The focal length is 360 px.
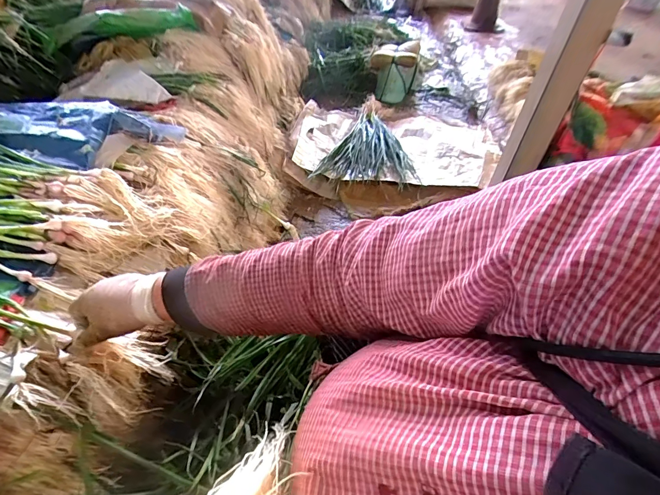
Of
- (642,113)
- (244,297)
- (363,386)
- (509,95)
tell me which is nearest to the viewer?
(363,386)

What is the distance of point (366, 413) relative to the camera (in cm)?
25.9

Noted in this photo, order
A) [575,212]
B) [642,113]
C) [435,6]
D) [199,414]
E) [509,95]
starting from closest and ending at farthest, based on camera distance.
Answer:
[575,212]
[199,414]
[642,113]
[509,95]
[435,6]

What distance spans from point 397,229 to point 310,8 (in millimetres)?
1799

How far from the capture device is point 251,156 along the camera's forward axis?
1.002 meters

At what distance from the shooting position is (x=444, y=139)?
4.811ft

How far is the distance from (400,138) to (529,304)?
4.576ft

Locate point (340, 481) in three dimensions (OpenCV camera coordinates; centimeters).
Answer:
(0.7, 15.4, 24.1)

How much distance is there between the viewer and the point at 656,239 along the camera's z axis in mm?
158

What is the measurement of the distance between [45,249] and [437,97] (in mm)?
1756

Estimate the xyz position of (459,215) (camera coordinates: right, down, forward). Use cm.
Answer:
(9.2, -2.3, 26.0)

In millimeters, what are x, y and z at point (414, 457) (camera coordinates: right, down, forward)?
(49, 121, 210)

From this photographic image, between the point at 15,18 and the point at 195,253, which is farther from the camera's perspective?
the point at 15,18

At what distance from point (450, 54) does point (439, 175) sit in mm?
1136

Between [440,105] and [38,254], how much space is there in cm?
171.3

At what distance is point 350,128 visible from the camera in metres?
1.597

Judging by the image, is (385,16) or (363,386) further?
(385,16)

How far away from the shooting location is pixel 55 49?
0.984 metres

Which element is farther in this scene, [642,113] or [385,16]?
[385,16]

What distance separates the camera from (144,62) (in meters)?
1.035

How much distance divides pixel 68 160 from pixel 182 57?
1.670ft

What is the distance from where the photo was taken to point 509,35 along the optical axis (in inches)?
81.76

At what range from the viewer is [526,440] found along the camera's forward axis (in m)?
0.182
